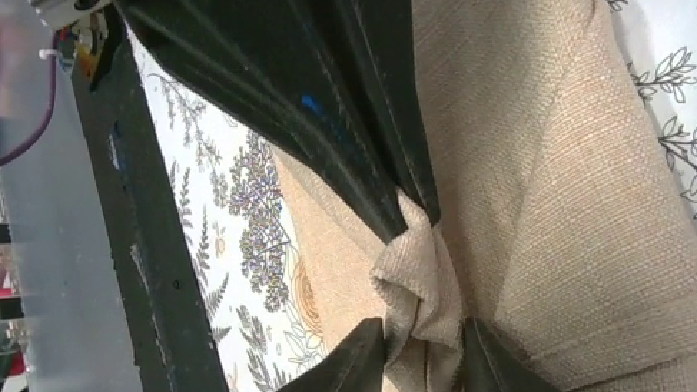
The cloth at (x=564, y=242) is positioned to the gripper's right.
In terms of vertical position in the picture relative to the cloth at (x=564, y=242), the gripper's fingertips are further down.
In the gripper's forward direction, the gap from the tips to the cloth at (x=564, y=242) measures 0.2in.
